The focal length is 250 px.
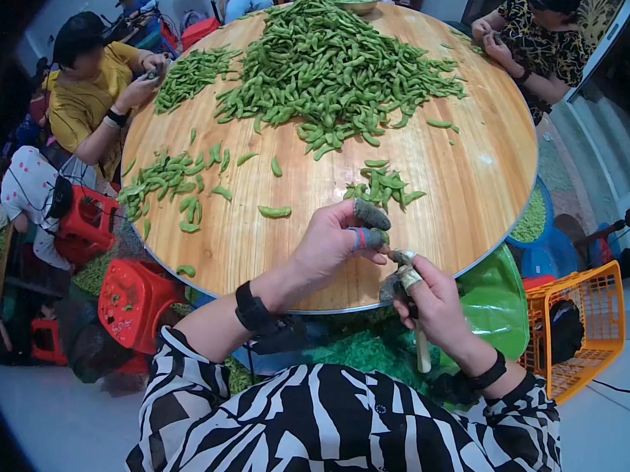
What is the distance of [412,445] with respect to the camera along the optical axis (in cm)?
15.3

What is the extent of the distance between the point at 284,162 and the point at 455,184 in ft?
1.017

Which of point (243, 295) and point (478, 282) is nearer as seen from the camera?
point (243, 295)

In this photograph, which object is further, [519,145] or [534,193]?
[534,193]

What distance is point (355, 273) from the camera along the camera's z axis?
37.3cm

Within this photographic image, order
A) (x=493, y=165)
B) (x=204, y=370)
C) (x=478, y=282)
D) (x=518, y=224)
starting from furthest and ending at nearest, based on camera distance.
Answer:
(x=518, y=224), (x=478, y=282), (x=493, y=165), (x=204, y=370)

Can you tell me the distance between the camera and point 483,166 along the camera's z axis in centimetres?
39.8

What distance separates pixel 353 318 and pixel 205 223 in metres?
0.346

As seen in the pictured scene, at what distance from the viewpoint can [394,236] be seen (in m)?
0.385

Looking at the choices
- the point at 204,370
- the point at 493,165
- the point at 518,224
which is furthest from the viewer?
the point at 518,224

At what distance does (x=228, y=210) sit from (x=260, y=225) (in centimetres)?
6.9

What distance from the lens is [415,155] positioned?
0.419 meters

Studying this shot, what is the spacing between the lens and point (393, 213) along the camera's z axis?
0.396 m

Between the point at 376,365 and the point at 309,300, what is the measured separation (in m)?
0.135

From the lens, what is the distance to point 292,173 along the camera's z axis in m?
0.433

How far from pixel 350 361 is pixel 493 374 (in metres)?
0.196

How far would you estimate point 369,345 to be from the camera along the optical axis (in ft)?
1.155

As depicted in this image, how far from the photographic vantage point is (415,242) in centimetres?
37.6

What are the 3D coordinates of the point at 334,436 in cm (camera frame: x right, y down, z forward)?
(1.0, 17.3, 16.8)

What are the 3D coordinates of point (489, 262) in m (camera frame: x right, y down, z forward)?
(0.356, 0.054, 0.429)

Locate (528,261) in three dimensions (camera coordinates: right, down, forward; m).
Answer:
(1.061, 0.125, 0.926)

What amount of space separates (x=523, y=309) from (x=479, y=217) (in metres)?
0.218
